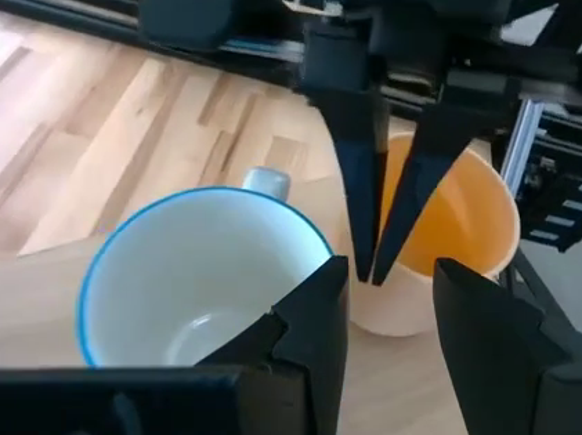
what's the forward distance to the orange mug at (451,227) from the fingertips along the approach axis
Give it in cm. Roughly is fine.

approx. 13 cm

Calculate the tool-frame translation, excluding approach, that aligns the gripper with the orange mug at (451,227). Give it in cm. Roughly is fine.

4 cm right, 4 cm down

